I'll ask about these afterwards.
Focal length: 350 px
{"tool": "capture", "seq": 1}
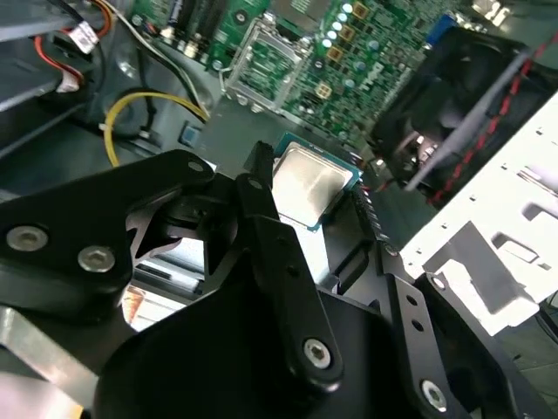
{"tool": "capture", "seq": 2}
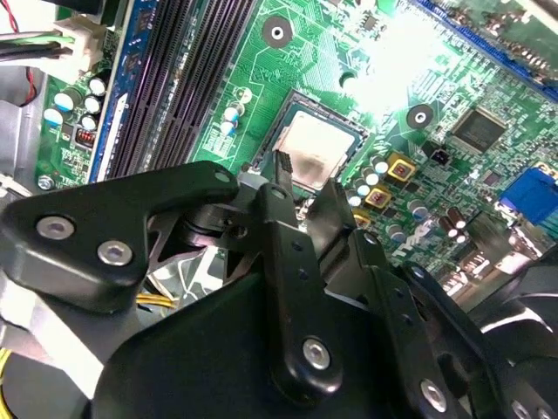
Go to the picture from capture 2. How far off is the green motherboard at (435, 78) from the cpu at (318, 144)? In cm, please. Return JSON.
{"result_cm": 5.8}
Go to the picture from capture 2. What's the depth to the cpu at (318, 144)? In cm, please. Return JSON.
{"result_cm": 16.2}
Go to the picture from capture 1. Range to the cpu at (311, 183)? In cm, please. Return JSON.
{"result_cm": 14.5}
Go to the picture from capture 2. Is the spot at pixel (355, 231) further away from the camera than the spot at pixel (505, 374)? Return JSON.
{"result": true}
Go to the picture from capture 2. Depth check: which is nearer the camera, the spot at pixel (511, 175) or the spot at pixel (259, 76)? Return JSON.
{"result": "spot at pixel (259, 76)"}
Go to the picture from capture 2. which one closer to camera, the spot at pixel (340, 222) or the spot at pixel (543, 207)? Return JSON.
{"result": "spot at pixel (340, 222)"}
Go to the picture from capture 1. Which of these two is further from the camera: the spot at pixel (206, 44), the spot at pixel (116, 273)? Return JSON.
{"result": "spot at pixel (206, 44)"}
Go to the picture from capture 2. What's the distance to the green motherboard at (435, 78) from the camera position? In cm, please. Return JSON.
{"result_cm": 15.0}
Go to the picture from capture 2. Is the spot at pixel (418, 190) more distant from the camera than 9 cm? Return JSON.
{"result": true}
